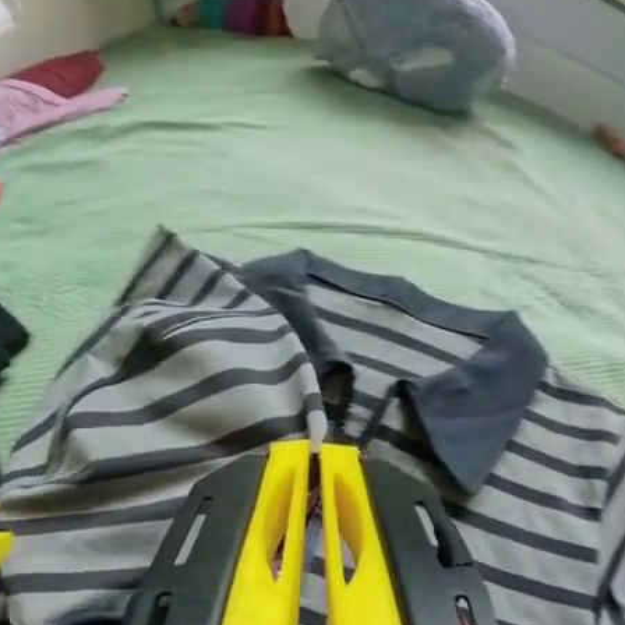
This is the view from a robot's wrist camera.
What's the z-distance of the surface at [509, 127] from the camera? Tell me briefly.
The surface at [509, 127] lies at roughly 77.8cm from the camera.

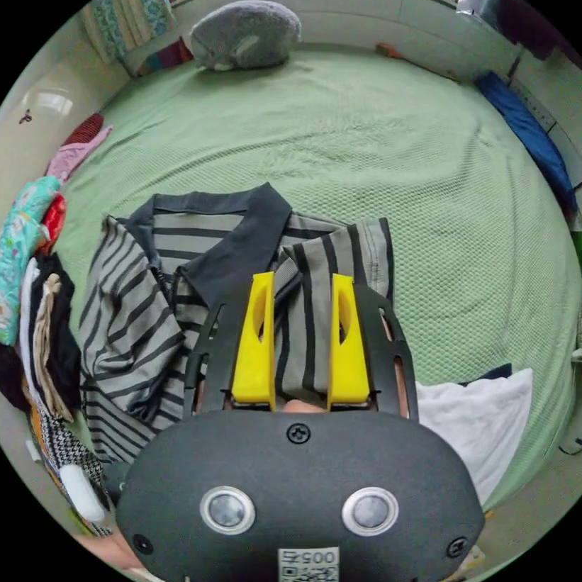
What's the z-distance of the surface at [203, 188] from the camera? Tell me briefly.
The surface at [203, 188] lies at roughly 26.6cm from the camera.

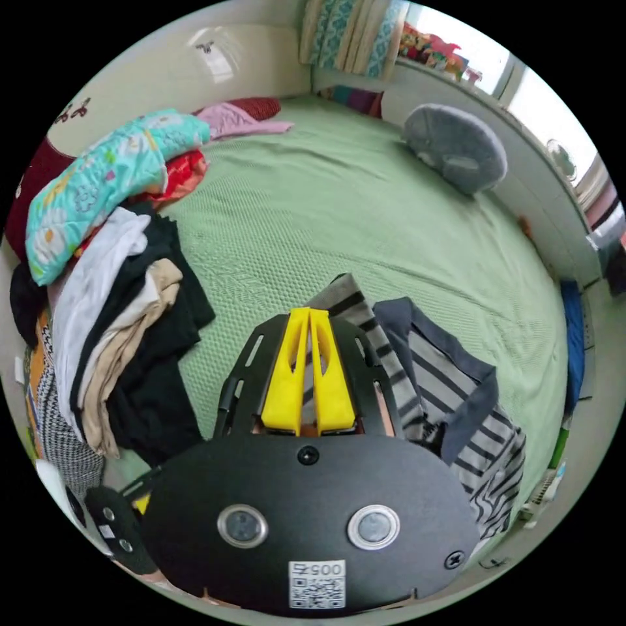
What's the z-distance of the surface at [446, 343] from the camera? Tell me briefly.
The surface at [446, 343] lies at roughly 21.9cm from the camera.

